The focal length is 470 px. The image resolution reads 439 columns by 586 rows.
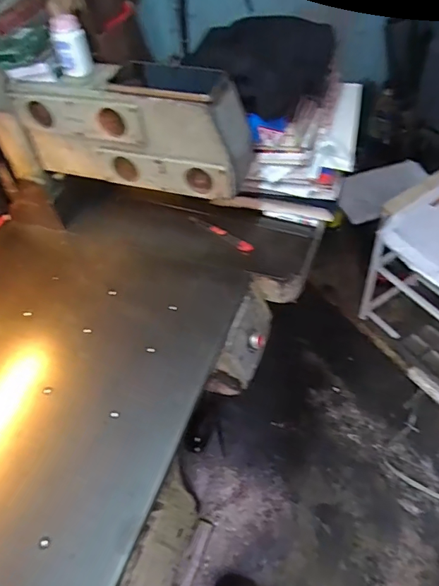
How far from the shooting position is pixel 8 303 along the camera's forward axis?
0.852 meters

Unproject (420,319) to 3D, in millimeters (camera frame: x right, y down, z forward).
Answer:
(765, 101, 1776)

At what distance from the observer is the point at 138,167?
797 millimetres

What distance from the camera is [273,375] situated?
5.361 feet

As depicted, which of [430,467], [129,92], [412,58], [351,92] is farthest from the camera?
[412,58]

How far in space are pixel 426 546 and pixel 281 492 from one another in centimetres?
42.3

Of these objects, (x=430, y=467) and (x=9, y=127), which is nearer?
(x=9, y=127)

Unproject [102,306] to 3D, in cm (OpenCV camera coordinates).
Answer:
(-19.1, 2.1, 76.2)

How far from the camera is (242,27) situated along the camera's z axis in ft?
2.873

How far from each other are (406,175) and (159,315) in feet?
5.625

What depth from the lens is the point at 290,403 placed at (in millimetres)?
1607

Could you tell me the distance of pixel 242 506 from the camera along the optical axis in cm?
142.5

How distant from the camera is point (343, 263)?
6.572ft

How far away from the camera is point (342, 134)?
2.955ft

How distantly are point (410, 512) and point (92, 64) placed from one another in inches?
55.57

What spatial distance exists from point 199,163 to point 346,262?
1.387 m

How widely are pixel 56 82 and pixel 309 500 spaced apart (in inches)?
50.85

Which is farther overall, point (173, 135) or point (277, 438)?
point (277, 438)

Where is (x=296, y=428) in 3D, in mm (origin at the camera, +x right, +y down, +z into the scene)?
(260, 459, 1582)

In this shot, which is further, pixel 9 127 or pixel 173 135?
pixel 9 127

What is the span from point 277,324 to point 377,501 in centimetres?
63.5

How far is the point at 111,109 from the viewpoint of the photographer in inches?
28.83

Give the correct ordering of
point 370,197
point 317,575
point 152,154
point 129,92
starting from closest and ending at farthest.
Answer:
point 129,92
point 152,154
point 317,575
point 370,197
